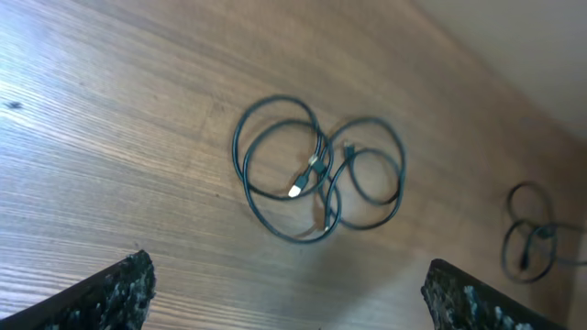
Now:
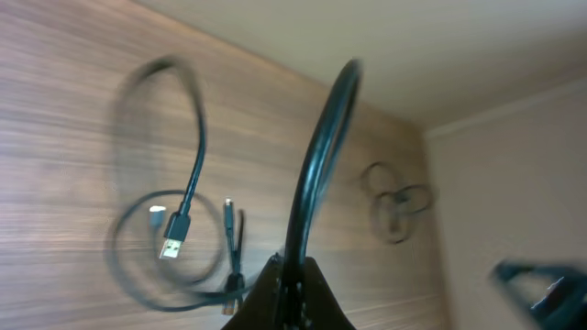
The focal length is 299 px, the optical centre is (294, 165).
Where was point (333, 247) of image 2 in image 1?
hidden
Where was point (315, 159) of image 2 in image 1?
moved
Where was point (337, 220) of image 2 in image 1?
[466, 237]
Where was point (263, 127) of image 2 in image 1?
[420, 113]
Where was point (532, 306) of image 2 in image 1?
moved
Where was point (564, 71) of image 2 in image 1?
out of view
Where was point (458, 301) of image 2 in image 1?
out of view
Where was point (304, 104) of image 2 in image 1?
[469, 96]
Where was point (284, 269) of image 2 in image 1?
on the gripper
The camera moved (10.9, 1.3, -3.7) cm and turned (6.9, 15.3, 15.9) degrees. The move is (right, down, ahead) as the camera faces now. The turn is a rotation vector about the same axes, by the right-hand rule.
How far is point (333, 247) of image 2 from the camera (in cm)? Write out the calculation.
In image 1: hidden, so can't triangulate
Estimated depth ≈ 61.2 cm
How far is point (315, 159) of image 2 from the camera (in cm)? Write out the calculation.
In image 1: it moved, so can't triangulate
Estimated depth ≈ 8.7 cm
